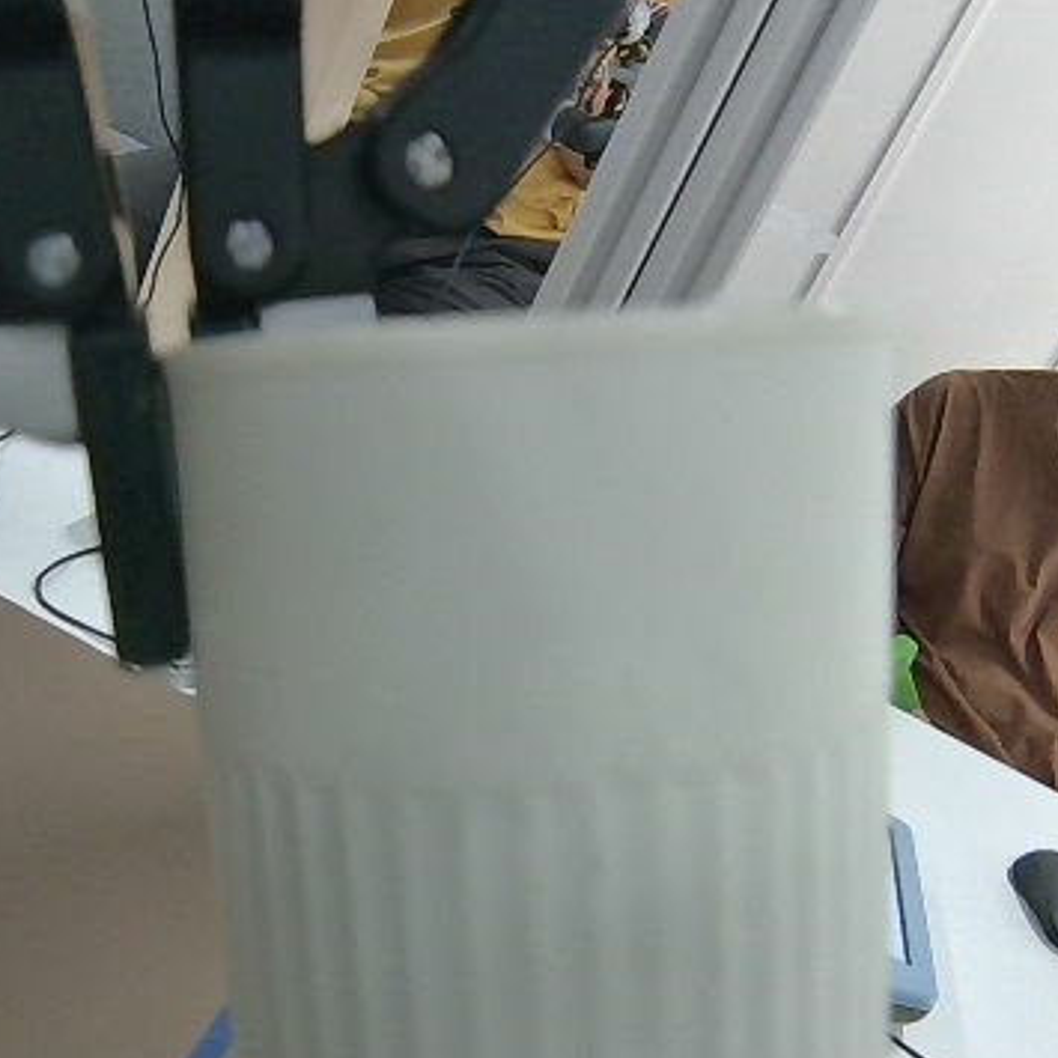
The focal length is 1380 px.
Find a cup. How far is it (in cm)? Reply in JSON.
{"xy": [543, 579], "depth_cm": 11.3}
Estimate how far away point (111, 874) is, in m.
0.534
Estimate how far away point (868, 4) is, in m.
0.468
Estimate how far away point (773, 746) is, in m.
0.120
